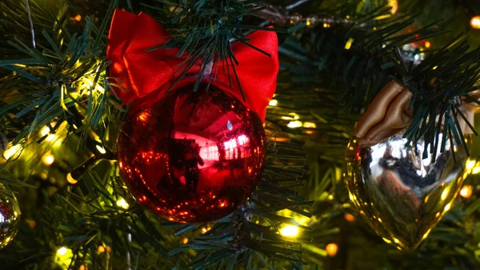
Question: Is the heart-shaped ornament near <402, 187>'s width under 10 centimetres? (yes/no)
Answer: yes

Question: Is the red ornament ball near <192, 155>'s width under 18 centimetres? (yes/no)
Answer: yes

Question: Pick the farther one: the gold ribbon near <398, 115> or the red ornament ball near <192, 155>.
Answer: The gold ribbon is more distant.

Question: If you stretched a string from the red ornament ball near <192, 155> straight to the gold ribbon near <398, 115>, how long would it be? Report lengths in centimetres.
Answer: My estimate is 13.5 centimetres.

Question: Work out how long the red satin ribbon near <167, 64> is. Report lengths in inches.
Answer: Around 3.6 inches, longest side.

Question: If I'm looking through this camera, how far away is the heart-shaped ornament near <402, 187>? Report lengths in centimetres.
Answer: Close to 47.8 centimetres.

